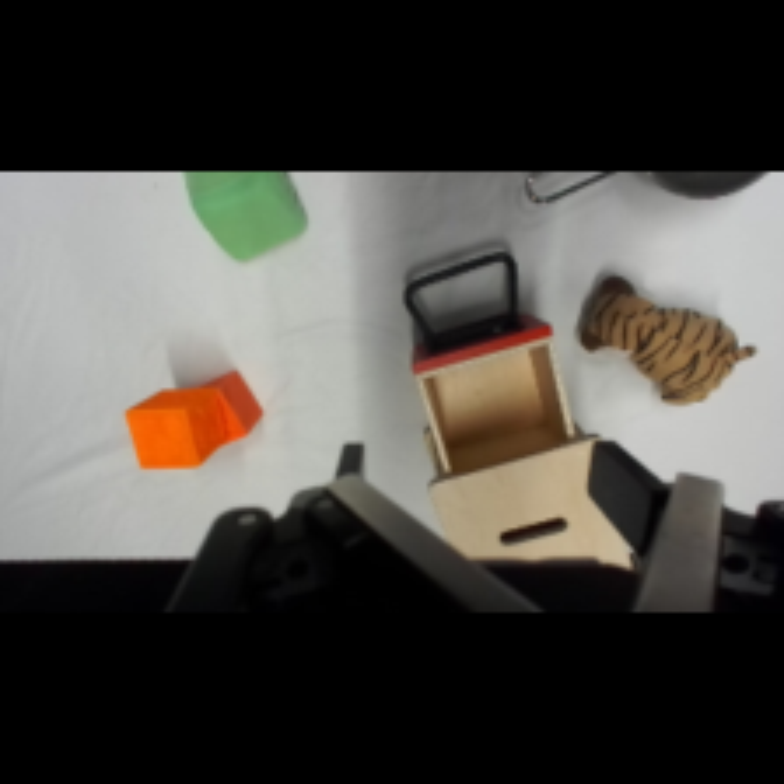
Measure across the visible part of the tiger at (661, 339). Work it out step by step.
True size ≈ 13.4 cm
Endpoints: (593, 295), (722, 379)
Size in the image = √((722 - 593)² + (379 - 295)²) = 154 px
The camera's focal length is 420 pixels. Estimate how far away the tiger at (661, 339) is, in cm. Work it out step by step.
Distance from the camera = focal length × true size / size in the image = 420 × 13.4 / 154 = 36.5 cm
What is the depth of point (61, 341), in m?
0.45
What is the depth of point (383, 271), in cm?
41.3
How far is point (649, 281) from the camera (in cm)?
41.1
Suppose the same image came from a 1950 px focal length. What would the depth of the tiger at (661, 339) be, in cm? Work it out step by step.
Distance from the camera = focal length × true size / size in the image = 1950 × 13.4 / 154 = 169.7 cm
